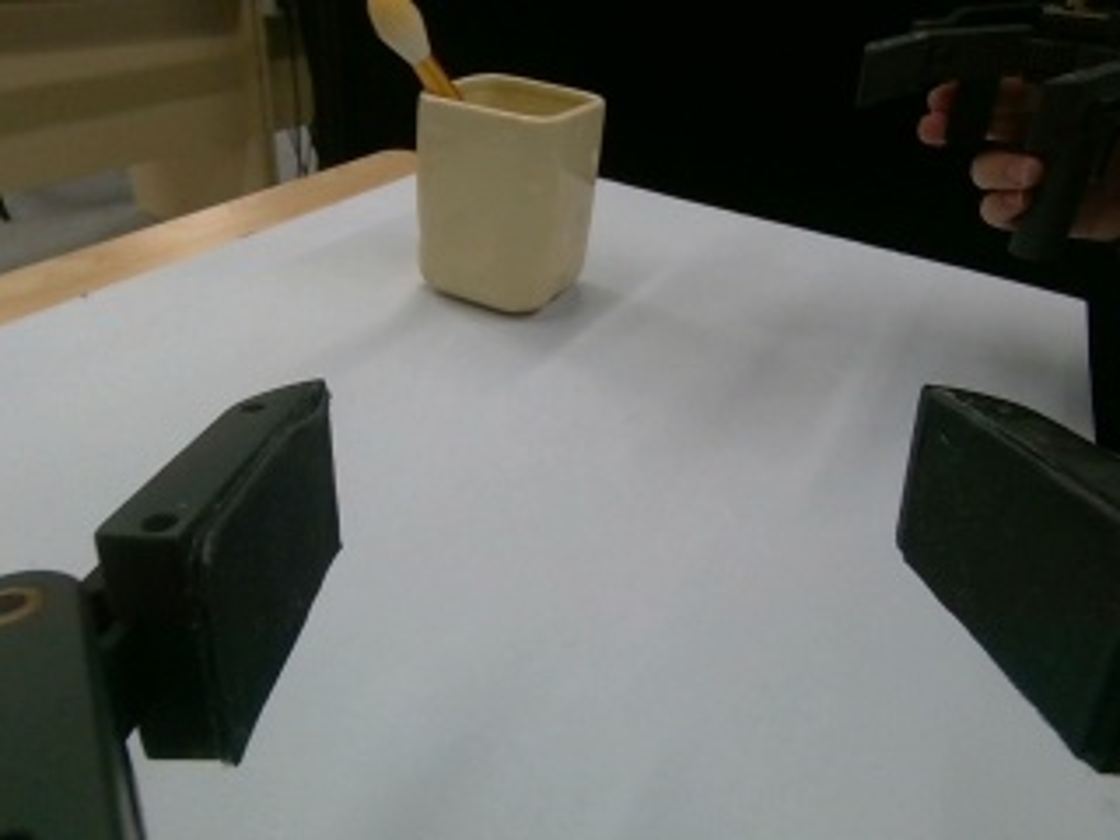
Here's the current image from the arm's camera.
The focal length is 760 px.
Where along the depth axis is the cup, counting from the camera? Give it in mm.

390 mm, roughly.

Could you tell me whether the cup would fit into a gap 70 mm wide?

No

